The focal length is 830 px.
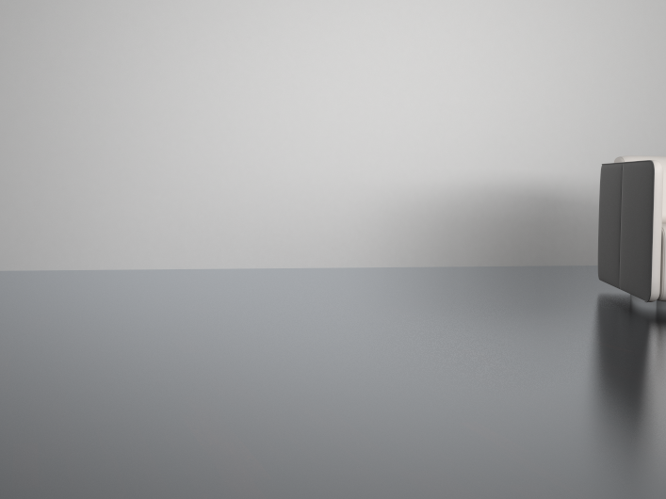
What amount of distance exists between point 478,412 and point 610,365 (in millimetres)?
744

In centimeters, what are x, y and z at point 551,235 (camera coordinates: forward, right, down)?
(556, 147, -9)

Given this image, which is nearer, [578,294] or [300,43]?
[578,294]

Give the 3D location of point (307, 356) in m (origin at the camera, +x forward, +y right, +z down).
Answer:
(2.52, -0.08, 0.32)

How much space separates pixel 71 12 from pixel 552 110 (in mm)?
3107

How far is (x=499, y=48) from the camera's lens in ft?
17.4

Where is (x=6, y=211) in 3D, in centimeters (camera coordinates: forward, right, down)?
(434, -170, -20)

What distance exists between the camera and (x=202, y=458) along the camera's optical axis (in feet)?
5.26

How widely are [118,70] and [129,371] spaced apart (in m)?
2.64

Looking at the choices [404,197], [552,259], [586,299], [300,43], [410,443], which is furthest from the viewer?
[552,259]

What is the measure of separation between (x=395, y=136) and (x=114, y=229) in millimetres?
1769

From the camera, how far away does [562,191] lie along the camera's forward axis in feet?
18.3

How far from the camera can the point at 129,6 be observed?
4.46 meters

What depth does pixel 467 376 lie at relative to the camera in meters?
2.33

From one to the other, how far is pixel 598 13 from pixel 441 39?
4.08 ft

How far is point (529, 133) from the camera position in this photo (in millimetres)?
5438

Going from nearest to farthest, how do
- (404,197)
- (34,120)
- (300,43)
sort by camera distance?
(34,120)
(300,43)
(404,197)

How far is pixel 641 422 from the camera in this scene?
6.33ft

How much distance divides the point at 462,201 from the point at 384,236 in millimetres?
581

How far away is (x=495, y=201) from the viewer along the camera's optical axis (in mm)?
5385

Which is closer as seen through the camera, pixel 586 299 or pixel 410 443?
pixel 410 443

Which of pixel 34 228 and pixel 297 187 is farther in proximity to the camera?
pixel 297 187

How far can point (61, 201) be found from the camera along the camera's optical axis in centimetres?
443
